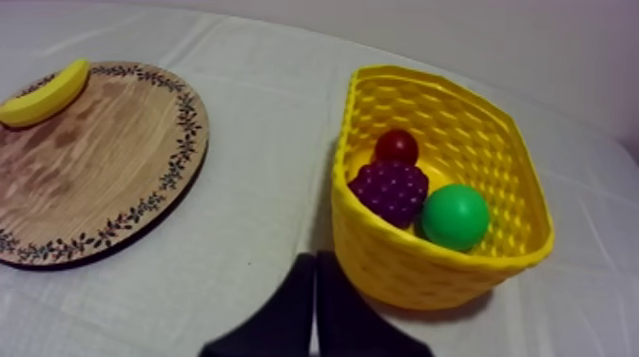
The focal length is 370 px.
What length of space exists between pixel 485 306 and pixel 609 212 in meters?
0.348

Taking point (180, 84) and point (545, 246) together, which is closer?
point (545, 246)

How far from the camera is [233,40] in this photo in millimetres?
538

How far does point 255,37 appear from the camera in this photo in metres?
0.558

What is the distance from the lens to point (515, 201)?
311 millimetres

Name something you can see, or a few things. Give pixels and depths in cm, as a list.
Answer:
- banana (46, 94): 32.4 cm
- basket wall (419, 267): 22.5 cm
- small red fruit (396, 144): 37.5 cm
- green round fruit (455, 216): 31.3 cm
- board (95, 171): 31.1 cm

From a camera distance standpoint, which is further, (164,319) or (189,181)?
(189,181)

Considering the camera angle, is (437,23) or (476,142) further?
(437,23)

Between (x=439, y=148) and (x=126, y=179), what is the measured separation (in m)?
0.334

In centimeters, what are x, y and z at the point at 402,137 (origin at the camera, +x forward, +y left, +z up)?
(37.8, -7.6, 4.5)

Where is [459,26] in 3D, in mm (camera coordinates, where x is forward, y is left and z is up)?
(575, -226, 269)

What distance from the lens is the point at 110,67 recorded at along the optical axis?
415 millimetres

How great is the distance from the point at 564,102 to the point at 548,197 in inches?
12.52

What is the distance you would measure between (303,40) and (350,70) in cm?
10.9

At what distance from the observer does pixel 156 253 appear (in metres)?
0.277

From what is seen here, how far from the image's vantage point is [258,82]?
0.470 m

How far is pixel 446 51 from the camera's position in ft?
2.005

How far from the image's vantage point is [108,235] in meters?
0.262
